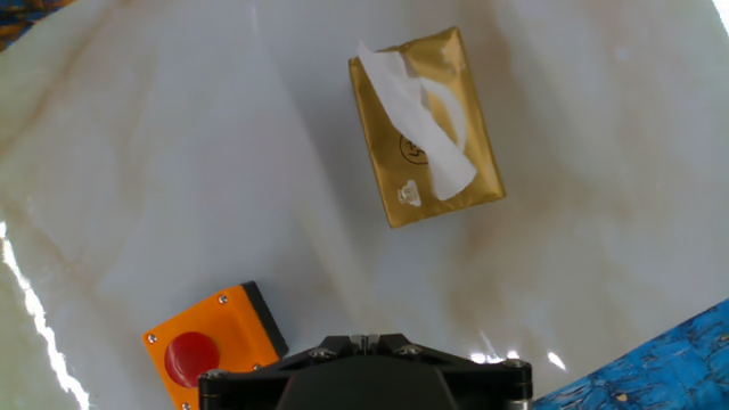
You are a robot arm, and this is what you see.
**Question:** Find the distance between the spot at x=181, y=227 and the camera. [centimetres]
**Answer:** 46.1 centimetres

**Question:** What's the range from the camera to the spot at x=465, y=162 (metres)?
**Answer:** 0.351 metres

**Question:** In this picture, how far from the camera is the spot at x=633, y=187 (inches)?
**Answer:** 16.4 inches

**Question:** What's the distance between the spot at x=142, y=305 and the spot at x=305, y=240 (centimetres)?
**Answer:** 16.1 centimetres

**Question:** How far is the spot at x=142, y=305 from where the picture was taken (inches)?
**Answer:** 18.3 inches

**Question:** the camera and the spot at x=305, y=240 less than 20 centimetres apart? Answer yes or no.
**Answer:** No

